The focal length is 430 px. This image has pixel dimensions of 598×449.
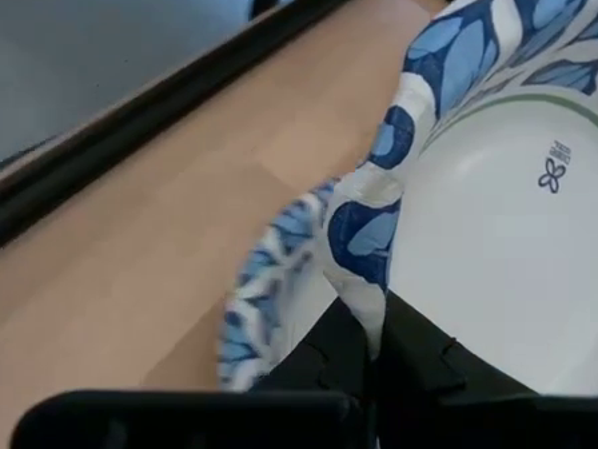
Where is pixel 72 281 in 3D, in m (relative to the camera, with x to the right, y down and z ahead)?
(-0.117, 0.029, 0.227)

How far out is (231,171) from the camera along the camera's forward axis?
28.6 centimetres

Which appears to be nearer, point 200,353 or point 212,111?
point 200,353

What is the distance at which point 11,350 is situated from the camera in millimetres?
207

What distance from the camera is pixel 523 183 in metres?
0.138

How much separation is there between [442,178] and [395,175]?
5.2 cm

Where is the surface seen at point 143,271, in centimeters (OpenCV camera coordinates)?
(-8.5, 2.6, 23.9)

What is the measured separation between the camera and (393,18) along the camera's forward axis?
42.6 cm

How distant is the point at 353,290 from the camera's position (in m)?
0.088

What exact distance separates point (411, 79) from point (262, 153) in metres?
0.220

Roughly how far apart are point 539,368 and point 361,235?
0.359 ft

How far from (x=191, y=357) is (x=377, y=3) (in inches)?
15.01

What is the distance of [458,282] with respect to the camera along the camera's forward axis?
0.135 m

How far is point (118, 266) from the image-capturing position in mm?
237

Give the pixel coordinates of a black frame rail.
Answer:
(87, 155)

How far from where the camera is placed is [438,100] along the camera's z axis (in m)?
0.089

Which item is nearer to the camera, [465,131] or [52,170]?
[465,131]

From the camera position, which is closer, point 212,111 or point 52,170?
point 52,170
